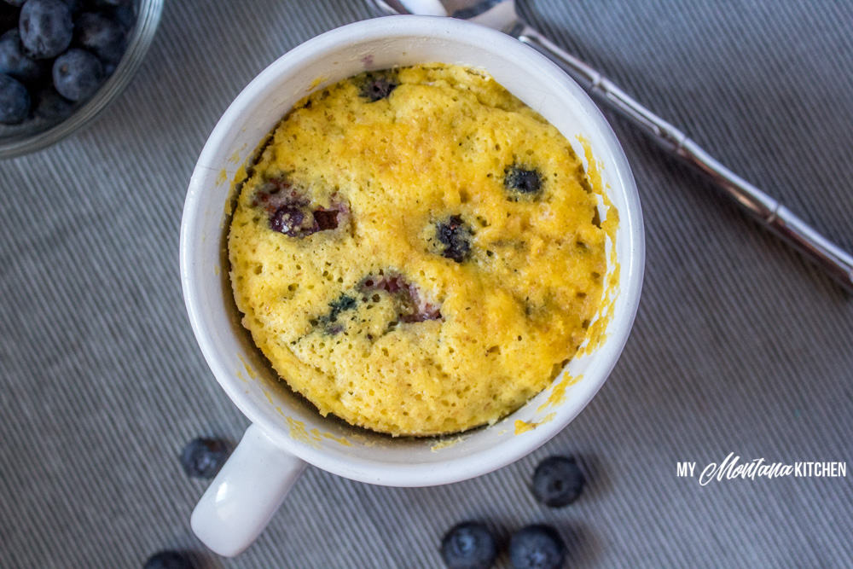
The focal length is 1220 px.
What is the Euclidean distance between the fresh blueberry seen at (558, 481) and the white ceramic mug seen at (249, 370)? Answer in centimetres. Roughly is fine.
9 cm
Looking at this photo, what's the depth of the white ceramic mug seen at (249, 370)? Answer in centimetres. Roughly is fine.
25 cm
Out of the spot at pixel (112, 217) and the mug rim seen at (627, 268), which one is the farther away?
The spot at pixel (112, 217)
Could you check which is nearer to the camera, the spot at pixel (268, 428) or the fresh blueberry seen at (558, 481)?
The spot at pixel (268, 428)
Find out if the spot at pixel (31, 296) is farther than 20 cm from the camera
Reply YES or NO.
YES
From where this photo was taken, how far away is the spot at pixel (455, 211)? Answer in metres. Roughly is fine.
0.25 m
